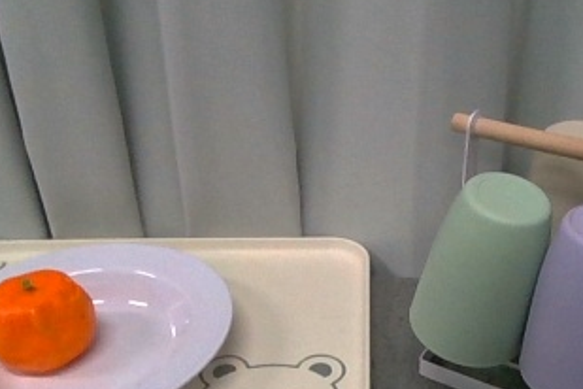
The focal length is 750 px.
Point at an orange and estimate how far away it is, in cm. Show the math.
Position in the image: (38, 314)
Edge pixels: (23, 274), (55, 369)
Apparent size = sqrt((55 - 23)^2 + (369 - 274)^2) = 100 px
Real size: about 7.1 cm
Depth = focal length * real size / apparent size = 750 * 7.1 / 100 = 53.2 cm
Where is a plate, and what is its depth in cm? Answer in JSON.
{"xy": [165, 304], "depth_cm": 60.5}
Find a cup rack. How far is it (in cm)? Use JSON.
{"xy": [499, 388], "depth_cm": 51.2}
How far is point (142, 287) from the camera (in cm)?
61.7
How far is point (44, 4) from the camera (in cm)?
55.1
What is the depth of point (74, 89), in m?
0.595
